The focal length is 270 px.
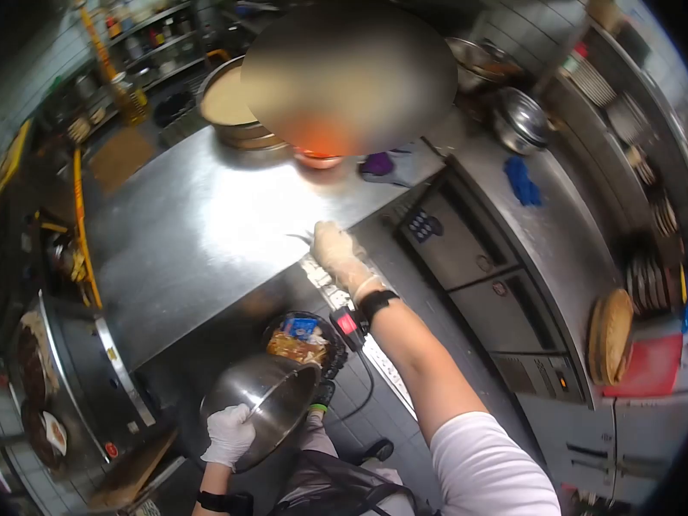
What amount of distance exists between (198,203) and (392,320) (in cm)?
52.1

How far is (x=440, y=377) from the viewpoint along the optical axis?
11.00 inches

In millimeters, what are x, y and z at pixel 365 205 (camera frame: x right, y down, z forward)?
(52, -123, 616)

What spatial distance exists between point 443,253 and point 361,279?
832 mm

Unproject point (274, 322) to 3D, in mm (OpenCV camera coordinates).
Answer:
(-280, 262, 1024)

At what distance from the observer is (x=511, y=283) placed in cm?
78.5

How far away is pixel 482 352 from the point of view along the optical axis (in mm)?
1210

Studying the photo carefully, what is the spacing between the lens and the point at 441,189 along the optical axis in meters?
0.897

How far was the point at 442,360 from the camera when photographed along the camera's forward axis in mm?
296

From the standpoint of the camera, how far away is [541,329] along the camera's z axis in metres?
0.730

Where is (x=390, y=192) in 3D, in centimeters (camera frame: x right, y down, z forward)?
(11.5, -15.9, 62.7)

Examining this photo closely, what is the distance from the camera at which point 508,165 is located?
2.363ft

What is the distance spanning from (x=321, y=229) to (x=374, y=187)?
20.7 centimetres

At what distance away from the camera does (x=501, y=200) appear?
69.5 centimetres

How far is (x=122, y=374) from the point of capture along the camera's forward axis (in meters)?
0.750

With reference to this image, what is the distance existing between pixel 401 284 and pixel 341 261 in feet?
3.188

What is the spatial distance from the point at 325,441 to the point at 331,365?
319 mm

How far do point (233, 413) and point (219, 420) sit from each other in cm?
2.9
